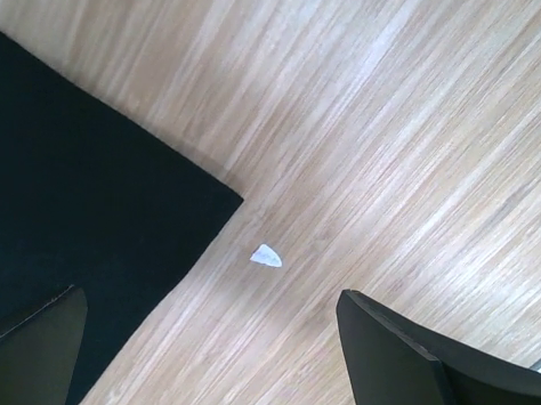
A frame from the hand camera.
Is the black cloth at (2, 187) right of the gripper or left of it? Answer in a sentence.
The black cloth lies to the gripper's left.

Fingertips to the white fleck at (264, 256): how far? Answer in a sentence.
Measured at the fingertips, my distance to the white fleck at (264, 256) is 0.050 metres.

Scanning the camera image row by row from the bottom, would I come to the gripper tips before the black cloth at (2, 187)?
Yes.

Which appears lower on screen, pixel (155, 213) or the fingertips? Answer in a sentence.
The fingertips are lower in the picture.

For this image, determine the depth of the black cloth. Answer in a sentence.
The distance between the lens and the black cloth is 0.174 metres.

